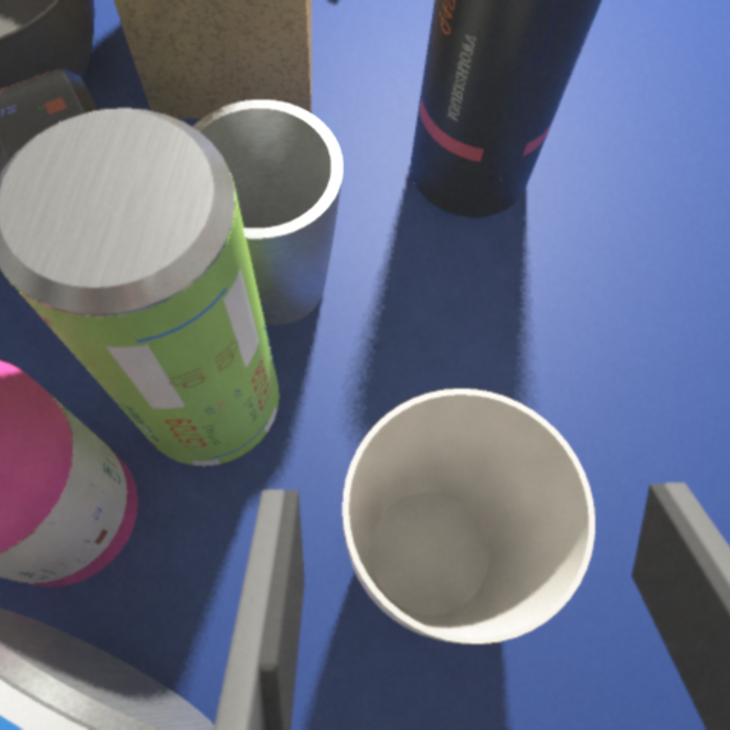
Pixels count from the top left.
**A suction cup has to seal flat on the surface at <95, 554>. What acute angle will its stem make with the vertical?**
About 90°.

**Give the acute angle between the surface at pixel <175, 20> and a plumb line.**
About 0°.

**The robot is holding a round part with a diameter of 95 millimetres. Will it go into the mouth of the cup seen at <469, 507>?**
No.

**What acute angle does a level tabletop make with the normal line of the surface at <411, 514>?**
About 90°.

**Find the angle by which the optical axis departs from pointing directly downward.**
About 22°.

